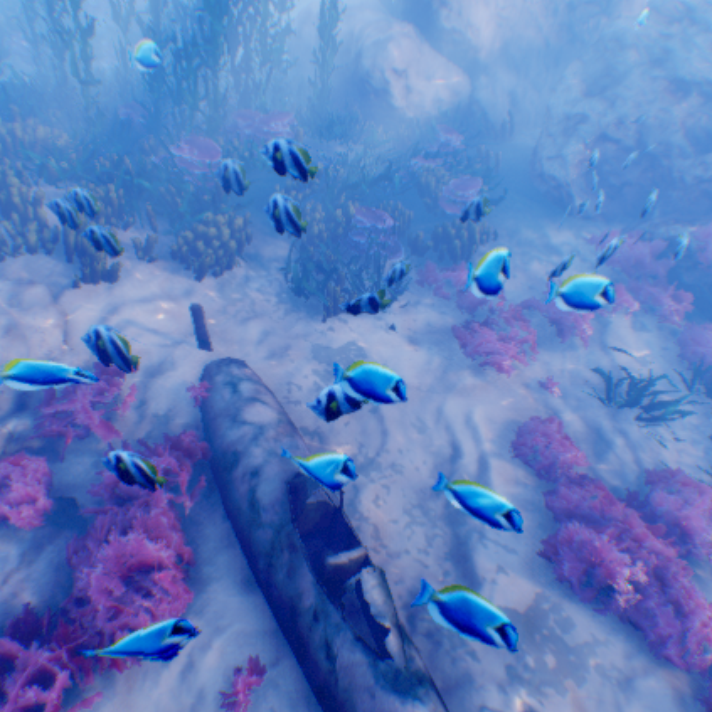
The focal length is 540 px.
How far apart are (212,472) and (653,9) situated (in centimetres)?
1729

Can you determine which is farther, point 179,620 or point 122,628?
point 122,628

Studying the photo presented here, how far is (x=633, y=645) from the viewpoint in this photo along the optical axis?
6264mm

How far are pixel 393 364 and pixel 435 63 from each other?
11.0m

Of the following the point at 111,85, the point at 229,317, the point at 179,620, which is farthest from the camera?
the point at 111,85

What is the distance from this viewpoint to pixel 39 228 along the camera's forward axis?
392 inches

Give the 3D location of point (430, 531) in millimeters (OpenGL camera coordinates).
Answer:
(997, -2394, -7355)

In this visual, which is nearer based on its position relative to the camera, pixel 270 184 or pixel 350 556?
pixel 350 556

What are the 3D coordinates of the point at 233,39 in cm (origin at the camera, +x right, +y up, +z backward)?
(-298, 760, -1296)

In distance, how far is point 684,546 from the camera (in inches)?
306

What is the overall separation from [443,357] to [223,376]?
166 inches

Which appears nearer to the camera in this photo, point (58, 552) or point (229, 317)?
point (58, 552)

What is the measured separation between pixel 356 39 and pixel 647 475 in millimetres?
14103

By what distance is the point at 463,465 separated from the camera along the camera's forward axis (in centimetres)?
854

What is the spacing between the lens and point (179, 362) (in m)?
8.76

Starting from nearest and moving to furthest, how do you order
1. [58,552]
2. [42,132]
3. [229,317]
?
1. [58,552]
2. [229,317]
3. [42,132]

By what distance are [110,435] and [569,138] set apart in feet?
43.6

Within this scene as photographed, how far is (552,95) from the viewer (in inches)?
599

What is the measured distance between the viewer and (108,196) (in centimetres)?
1050

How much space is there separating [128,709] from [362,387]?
3938 millimetres

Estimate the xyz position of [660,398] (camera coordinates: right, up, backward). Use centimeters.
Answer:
(589, -83, -1063)

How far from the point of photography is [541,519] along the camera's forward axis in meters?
7.92

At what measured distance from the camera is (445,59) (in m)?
16.5
